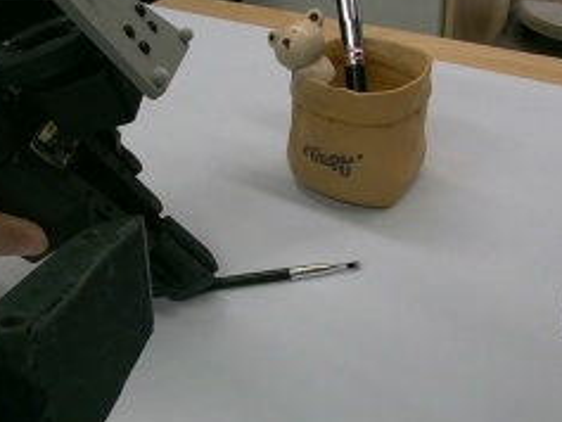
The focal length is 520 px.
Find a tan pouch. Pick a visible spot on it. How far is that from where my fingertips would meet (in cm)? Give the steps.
Where the fingertips would meet: at (354, 238), depth ≈ 11.2 cm
Tan pouch: at (359, 141), depth ≈ 27.4 cm
Forward = object depth − fingertip depth = 27.4 − 11.2 = 16.2 cm
Right of the fingertips ≈ 1.5 cm
Down from the fingertips ≈ -4.2 cm
Total distance = √(forward² + right² + down²) = √(16.2² + 1.5² + (-4.2)²) = 16.8 cm
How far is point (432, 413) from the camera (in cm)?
20.6
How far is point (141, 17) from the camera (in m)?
0.189
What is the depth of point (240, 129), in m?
0.386
